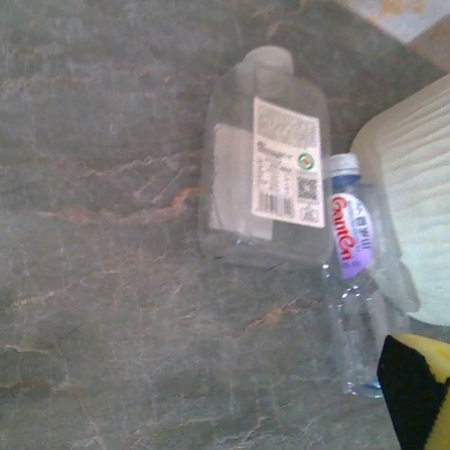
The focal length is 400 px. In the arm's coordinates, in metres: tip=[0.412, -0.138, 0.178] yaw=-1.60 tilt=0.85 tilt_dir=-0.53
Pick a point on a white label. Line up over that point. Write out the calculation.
White label: at (287, 150)
Going straight down, the gripper lands at: (56, 333)
Error right in the picture ≈ 0.139 m
Error up in the picture ≈ 0.120 m
Picture right, in the arm's axes = (cos(yaw), sin(yaw)) = (cos(-1.60), sin(-1.60)) = (-0.029, -1.000)
Picture up, in the arm's axes = (-sin(yaw), cos(yaw)) = (1.000, -0.029)
Move = error right · picture right + error up · picture up = 0.139 · (-0.029, -1.000) + 0.120 · (1.000, -0.029) = (0.116, -0.142) m
Goal = tip + move = (0.412, -0.138) + (0.116, -0.142) = (0.528, -0.280) m
Length of the move = √(0.116² + (-0.142)²) = 0.183 m
Already lined up (within 0.02 m)? 0.183 ≥ 0.02, so no
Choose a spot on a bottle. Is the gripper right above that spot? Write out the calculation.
Bottle: at (360, 271)
Going straight down, the gripper lands at: (56, 333)
Error right in the picture ≈ 0.203 m
Error up in the picture ≈ 0.039 m
Picture right, in the arm's axes = (cos(yaw), sin(yaw)) = (cos(-1.60), sin(-1.60)) = (-0.029, -1.000)
Picture up, in the arm's axes = (-sin(yaw), cos(yaw)) = (1.000, -0.029)
Move = error right · picture right + error up · picture up = 0.203 · (-0.029, -1.000) + 0.039 · (1.000, -0.029) = (0.033, -0.204) m
Goal = tip + move = (0.412, -0.138) + (0.033, -0.204) = (0.445, -0.342) m
Length of the move = √(0.033² + (-0.204)²) = 0.207 m
Lined up (within 0.02 m)? 0.207 ≥ 0.02, so no
